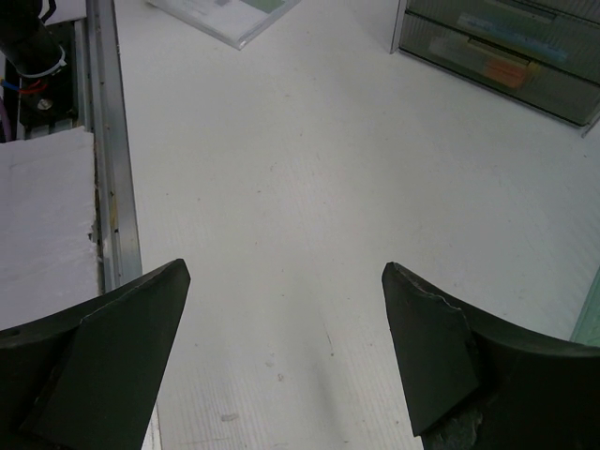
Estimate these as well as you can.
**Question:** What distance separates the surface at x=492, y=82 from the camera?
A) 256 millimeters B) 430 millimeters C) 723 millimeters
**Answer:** B) 430 millimeters

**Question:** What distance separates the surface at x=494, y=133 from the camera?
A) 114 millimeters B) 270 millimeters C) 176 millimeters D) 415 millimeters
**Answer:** D) 415 millimeters

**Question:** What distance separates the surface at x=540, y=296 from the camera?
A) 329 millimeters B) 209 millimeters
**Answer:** A) 329 millimeters

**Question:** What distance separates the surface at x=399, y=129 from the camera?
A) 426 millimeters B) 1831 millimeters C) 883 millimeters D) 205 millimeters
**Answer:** A) 426 millimeters

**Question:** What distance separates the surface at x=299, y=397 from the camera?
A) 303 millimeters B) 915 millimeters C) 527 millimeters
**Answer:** A) 303 millimeters

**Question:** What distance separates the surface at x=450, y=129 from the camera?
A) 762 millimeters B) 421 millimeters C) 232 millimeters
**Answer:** B) 421 millimeters

